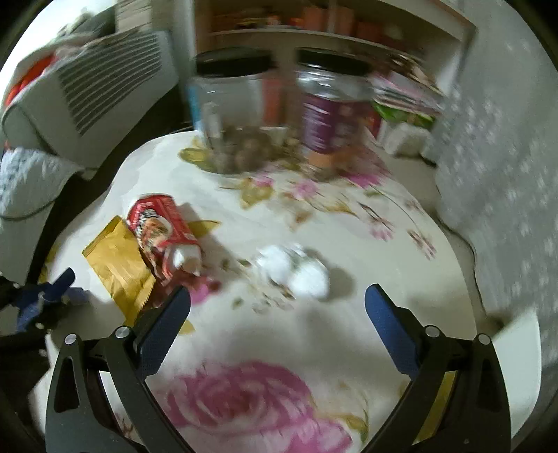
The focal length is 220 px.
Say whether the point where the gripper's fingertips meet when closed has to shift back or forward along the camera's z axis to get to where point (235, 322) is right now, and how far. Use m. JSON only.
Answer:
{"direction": "forward", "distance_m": 0.044}

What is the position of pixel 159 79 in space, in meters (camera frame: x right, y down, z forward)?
(-0.470, -0.584, 0.598)

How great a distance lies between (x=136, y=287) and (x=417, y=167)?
987mm

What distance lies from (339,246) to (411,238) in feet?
0.329

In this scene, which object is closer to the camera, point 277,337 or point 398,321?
point 398,321

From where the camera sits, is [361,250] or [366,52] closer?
[361,250]

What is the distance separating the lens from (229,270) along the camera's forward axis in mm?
203

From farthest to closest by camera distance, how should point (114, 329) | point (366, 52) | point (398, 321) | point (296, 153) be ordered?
point (366, 52)
point (296, 153)
point (114, 329)
point (398, 321)

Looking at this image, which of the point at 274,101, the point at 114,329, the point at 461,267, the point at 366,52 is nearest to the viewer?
the point at 114,329

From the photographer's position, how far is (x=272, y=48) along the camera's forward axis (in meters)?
0.754

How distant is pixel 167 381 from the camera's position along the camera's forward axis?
0.440 feet

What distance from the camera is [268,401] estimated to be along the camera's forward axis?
13.2cm

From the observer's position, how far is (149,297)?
0.177 m

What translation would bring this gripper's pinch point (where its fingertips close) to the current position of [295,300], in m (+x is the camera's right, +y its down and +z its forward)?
(0.014, 0.030, 0.059)

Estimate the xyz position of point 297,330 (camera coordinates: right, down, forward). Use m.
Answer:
(0.016, 0.089, 0.171)

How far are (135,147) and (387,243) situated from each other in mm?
744

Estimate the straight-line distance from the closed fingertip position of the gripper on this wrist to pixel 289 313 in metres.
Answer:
0.066

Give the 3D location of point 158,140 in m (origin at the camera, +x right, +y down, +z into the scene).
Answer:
(-0.231, -0.168, 0.341)

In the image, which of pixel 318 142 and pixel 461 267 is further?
pixel 461 267

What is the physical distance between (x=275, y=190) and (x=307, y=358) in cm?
19.2

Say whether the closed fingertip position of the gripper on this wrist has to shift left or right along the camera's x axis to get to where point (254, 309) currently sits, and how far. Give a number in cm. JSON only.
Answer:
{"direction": "left", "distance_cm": 2.4}

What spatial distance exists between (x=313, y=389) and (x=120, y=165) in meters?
0.690

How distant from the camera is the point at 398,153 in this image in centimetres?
77.5

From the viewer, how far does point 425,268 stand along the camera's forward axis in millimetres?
206

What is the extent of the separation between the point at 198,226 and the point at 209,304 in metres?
0.089

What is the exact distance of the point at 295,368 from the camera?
151 mm

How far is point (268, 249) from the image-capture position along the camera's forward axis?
19.6 centimetres
